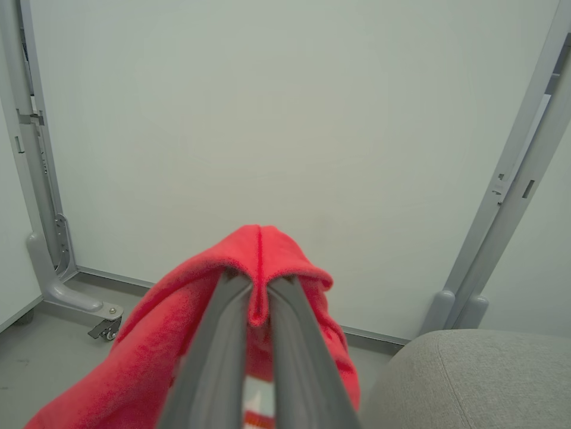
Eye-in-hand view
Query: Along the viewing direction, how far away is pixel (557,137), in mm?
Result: 540 millimetres.
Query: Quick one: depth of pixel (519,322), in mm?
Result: 685 millimetres.
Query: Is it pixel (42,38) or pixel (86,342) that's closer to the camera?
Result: Pixel (42,38).
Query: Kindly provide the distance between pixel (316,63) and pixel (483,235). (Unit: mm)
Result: 467 millimetres.
